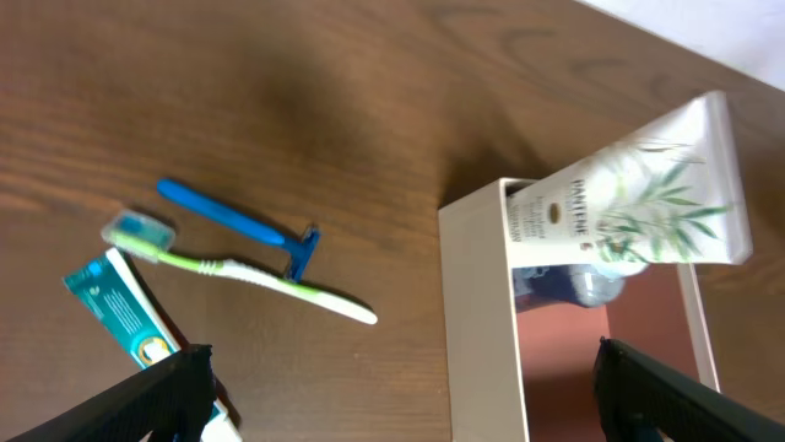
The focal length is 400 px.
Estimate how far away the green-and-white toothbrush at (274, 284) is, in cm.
26.5
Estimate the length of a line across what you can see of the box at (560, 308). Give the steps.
Physical size ≈ 21.0 cm
Edge pixels: (446, 316), (699, 299)
Apparent size = sqrt((699 - 446)^2 + (316 - 299)^2) = 254 px
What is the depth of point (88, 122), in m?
0.266
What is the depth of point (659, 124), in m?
0.194
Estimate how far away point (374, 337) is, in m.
0.308
